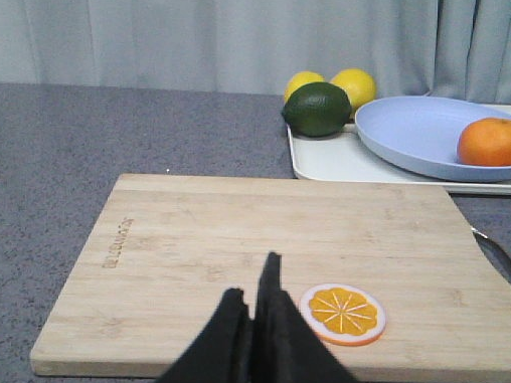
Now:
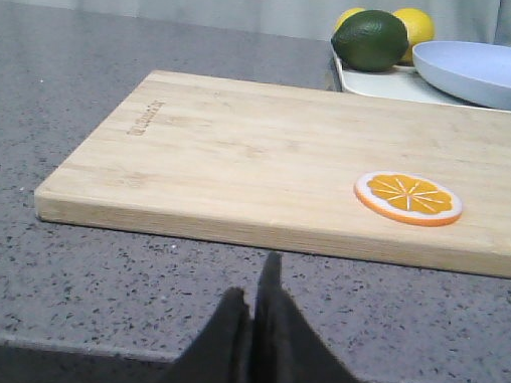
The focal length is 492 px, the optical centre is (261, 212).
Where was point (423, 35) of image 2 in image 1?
[366, 95]
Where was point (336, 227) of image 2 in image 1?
hidden
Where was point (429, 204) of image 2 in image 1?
[358, 322]
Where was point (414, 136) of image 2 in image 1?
[353, 230]
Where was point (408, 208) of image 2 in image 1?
[341, 330]
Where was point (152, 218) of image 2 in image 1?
[130, 366]
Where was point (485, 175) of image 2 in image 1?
[409, 274]
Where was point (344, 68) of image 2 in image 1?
[296, 138]
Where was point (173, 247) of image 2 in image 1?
out of view
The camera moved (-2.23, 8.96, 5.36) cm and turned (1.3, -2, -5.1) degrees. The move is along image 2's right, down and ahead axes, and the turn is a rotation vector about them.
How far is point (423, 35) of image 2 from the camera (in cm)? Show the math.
In image 1: (366, 95)
Lens distortion: small
Corrected for the turn = (366, 95) rotated by (-1.3, 2, 5.1) degrees = (393, 116)
Shift in y = 116 - 35 = 81 px
Pixels from centre = 116 - 212 = -96 px
Depth = (focal length * move down - pixels from centre * move ahead) / shift = (492 * 8.96 - (-96) * 5.36) / 81 = (4408.32 - (-514.56)) / 81 = 4922.88 / 81 = 60.8 cm
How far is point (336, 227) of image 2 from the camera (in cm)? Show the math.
In image 1: hidden, so can't triangulate
Depth by eye ~ 24.6 cm
